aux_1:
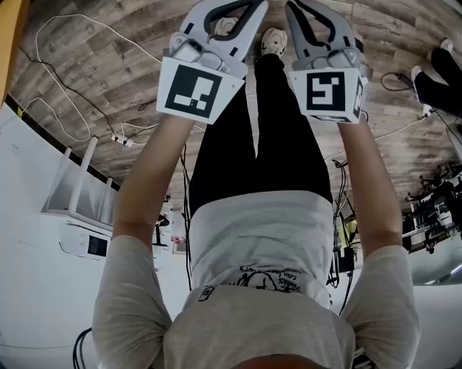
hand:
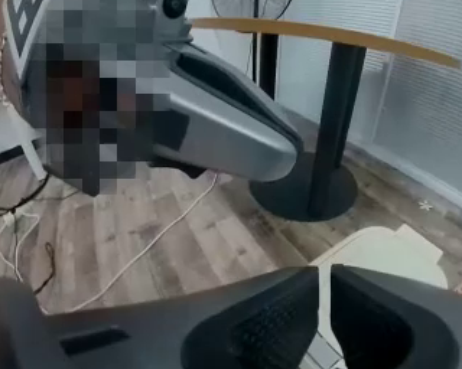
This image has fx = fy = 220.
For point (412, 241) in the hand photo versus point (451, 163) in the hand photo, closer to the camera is point (412, 241) in the hand photo.
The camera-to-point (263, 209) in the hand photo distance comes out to 39 inches.
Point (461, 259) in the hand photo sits 22 inches from the camera.
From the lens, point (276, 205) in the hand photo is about 39 inches away.
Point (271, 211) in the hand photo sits 38 inches from the camera.
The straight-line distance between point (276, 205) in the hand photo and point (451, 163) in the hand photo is 39 inches.
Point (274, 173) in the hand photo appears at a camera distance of 4 inches.
